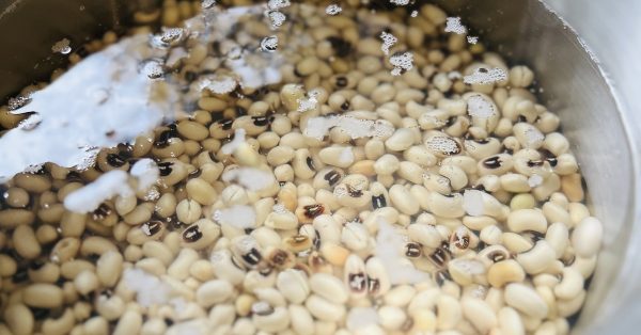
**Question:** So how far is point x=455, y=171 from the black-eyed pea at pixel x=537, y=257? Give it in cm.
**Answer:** 3.5 cm

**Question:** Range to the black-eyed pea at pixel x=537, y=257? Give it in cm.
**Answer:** 28.3 cm

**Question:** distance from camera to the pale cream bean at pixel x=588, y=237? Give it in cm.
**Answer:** 28.8 cm

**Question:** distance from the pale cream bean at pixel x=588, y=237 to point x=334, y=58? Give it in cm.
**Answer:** 9.6 cm

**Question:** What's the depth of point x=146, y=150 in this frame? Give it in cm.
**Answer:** 31.0 cm

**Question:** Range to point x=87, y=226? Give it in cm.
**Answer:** 29.6 cm

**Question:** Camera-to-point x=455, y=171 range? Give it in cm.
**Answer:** 30.3 cm

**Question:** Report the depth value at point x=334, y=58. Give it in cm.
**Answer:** 33.5 cm

